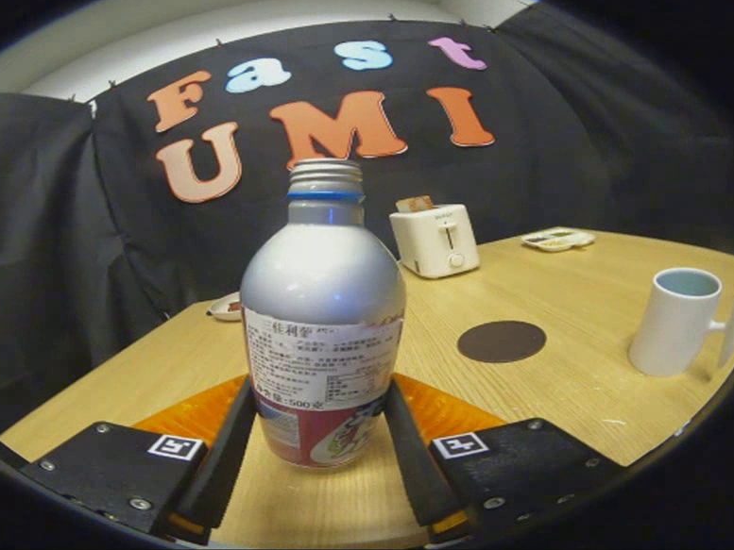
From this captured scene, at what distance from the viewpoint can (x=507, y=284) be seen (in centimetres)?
47.7

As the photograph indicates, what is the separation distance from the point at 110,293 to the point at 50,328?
0.27m

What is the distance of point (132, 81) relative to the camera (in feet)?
2.27

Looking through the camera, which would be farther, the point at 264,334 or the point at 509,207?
the point at 509,207

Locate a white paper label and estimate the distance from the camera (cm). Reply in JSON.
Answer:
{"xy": [320, 365], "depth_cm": 10.0}

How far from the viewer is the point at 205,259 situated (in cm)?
94.6

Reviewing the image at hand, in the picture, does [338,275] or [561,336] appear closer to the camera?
[338,275]

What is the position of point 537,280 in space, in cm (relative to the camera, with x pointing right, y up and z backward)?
(28.1, -1.0, -45.1)

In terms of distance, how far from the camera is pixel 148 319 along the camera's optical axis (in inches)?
34.29

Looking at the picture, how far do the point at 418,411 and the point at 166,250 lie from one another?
42.90 inches

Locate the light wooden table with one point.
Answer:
[576,375]

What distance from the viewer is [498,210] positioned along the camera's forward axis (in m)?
0.91

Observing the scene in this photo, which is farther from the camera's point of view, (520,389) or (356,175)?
(520,389)

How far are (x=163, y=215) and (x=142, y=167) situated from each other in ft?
0.77

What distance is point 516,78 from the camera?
756mm

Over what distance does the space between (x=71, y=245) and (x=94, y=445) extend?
3.511 feet

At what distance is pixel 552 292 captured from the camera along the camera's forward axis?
392mm

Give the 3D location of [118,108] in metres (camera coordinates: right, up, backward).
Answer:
(-0.902, 0.756, -0.718)

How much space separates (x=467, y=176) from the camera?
0.88 metres
